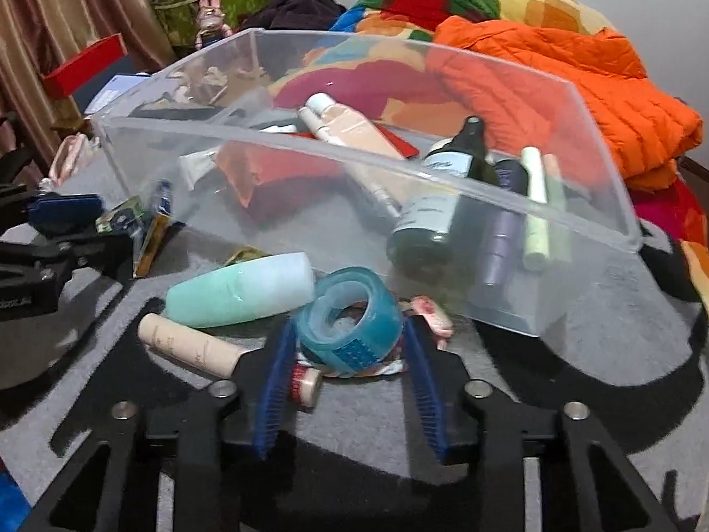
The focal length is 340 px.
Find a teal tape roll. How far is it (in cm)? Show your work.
Position in the image: (348, 347)
Endpoints: (319, 359), (381, 282)
Span in pixels = √((381 - 319)² + (359 - 282)²) = 99 px
Physical span ≈ 3.6 cm
Distance from the camera = focal length × physical span / span in pixels = 340 × 3.6 / 99 = 12.4 cm
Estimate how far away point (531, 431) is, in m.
0.06
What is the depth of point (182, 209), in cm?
17.3
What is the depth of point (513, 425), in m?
0.06
